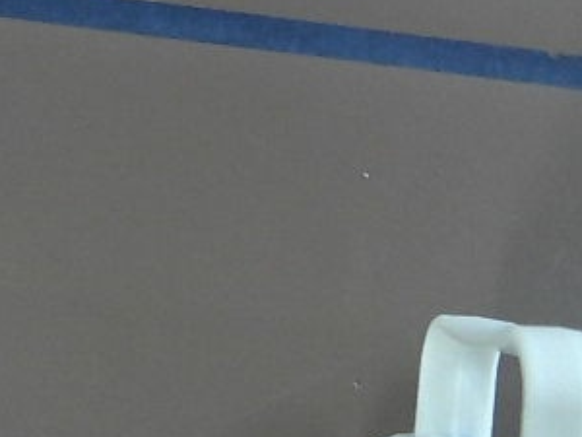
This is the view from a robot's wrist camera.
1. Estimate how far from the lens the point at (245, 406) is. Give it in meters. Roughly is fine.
0.25 meters
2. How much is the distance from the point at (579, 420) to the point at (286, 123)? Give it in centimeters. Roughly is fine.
12 centimeters
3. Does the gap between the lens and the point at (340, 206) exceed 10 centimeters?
yes
